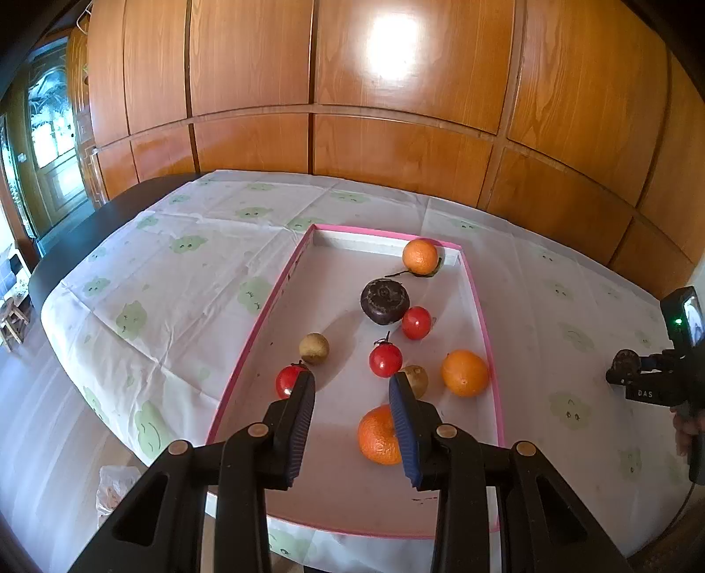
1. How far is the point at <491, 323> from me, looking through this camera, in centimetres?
26.2 cm
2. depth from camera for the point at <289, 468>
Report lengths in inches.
2.6 in
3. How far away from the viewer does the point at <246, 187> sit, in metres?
0.479 m
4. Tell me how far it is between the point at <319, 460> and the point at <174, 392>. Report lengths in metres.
0.133 m
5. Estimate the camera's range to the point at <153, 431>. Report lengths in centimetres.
15.9 cm
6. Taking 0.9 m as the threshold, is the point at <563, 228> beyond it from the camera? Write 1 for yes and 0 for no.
0
